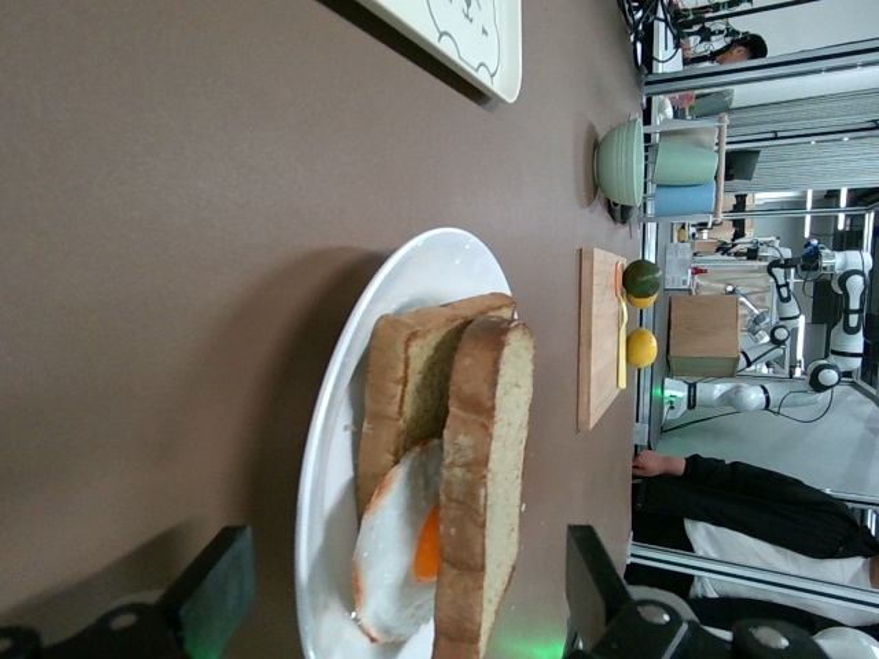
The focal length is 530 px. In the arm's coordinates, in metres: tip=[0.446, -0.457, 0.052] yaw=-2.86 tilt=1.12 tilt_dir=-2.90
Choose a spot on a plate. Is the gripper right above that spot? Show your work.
Plate: pixel (444, 267)
Spot straight below the gripper: (267, 503)
Offset right in the image ≈ 0.097 m
Offset up in the image ≈ 0.083 m
Image right, in the arm's axes = (cos(yaw), sin(yaw)) = (cos(-2.86), sin(-2.86)) = (-0.961, -0.278)
Image up, in the arm's axes = (-sin(yaw), cos(yaw)) = (0.278, -0.961)
Move = offset right * image right + offset up * image up = 0.097 * (-0.961, -0.278) + 0.083 * (0.278, -0.961) = (-0.070, -0.107) m
Target = tip + move = (0.446, -0.457) + (-0.070, -0.107) = (0.376, -0.564) m
Length of the move = sqrt((-0.070)^2 + (-0.107)^2) = 0.128 m
Lined up (within 0.02 m)? 0.128 >= 0.02, so no
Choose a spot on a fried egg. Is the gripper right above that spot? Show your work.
Fried egg: pixel (394, 570)
Spot straight below the gripper: (267, 503)
Offset right in the image ≈ 0.041 m
Offset up in the image ≈ -0.041 m
Image right, in the arm's axes = (cos(yaw), sin(yaw)) = (cos(-2.86), sin(-2.86)) = (-0.961, -0.278)
Image up, in the arm's axes = (-sin(yaw), cos(yaw)) = (0.278, -0.961)
Move = offset right * image right + offset up * image up = 0.041 * (-0.961, -0.278) + (-0.041) * (0.278, -0.961) = (-0.051, 0.028) m
Target = tip + move = (0.446, -0.457) + (-0.051, 0.028) = (0.395, -0.429) m
Length of the move = sqrt((-0.051)^2 + 0.028^2) = 0.058 m
Lined up (within 0.02 m)? 0.058 >= 0.02, so no
